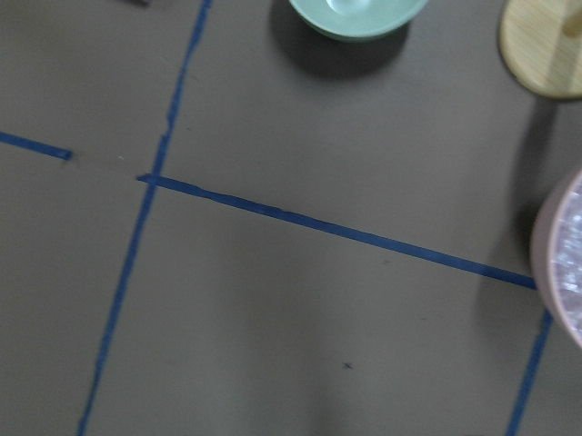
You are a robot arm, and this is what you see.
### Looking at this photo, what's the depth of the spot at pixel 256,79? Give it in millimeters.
Around 411 millimeters

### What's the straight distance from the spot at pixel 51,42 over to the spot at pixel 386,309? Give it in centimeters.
Around 42.7 centimeters

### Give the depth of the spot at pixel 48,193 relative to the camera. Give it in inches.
Around 16.7 inches

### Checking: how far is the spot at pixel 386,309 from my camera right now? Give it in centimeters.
Around 40.4 centimeters

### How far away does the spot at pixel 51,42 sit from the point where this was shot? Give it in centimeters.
Around 42.3 centimeters

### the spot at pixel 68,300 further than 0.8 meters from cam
No

